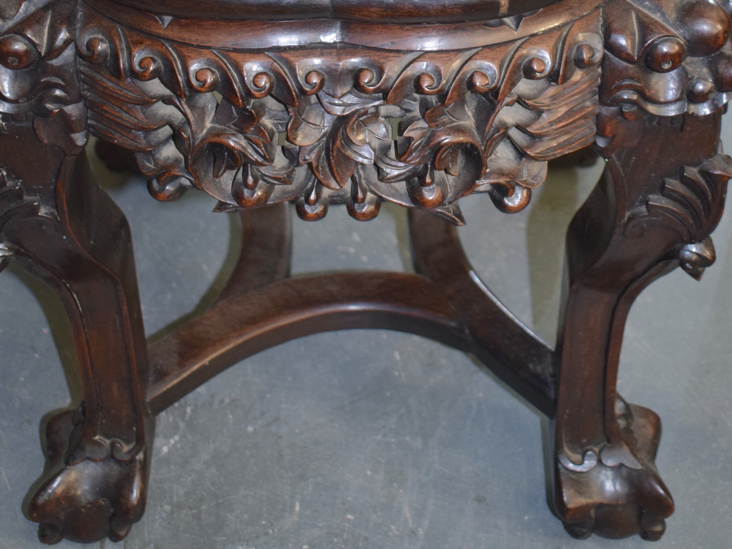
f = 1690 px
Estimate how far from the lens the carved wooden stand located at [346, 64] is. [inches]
Around 33.4 in.
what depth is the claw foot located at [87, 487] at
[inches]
Around 42.0 in.
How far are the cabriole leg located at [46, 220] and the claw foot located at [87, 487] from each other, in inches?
Around 8.7 in.
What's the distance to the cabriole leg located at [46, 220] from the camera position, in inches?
Around 37.1 in.
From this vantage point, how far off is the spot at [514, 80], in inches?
Around 33.9 in.
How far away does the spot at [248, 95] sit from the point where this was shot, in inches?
Around 33.5 in.
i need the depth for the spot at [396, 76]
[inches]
Around 33.4 in.
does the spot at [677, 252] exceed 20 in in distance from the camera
Yes.
